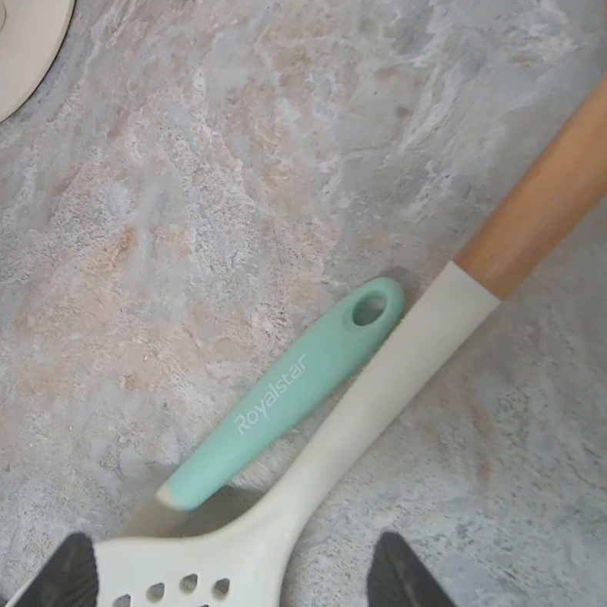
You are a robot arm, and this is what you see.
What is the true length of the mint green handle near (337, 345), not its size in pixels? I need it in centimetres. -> about 12.1 cm
